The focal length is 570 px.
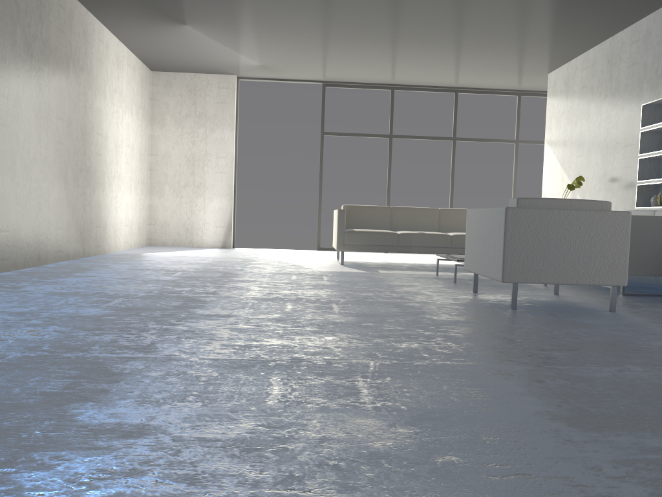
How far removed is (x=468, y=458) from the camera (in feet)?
3.96

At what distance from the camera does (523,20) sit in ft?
18.5

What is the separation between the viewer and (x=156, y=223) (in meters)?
8.32

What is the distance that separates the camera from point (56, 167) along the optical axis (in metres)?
5.17

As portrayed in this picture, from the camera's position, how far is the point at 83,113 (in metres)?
5.74

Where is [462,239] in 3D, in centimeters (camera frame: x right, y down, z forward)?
(140, -9, 611)

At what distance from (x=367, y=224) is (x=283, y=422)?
536cm

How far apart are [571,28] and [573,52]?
33.7 inches

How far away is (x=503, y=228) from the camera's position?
3322 millimetres

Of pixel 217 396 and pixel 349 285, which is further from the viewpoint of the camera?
pixel 349 285

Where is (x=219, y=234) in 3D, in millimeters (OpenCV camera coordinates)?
(-1627, -203, 8364)

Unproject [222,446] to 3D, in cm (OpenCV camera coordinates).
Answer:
(-23, 42, 122)

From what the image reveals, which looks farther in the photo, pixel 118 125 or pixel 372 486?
pixel 118 125

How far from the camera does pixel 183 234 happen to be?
329 inches

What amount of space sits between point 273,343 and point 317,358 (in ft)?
0.94

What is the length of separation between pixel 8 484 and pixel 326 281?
3.47 metres

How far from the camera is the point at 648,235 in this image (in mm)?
4154

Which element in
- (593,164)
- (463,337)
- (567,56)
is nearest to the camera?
(463,337)

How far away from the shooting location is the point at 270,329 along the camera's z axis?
2.50 m

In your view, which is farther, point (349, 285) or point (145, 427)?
point (349, 285)

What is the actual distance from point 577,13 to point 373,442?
5.40 meters

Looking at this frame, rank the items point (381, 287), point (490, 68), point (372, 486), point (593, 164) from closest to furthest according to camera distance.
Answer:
point (372, 486)
point (381, 287)
point (593, 164)
point (490, 68)

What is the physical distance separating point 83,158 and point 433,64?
4355 millimetres
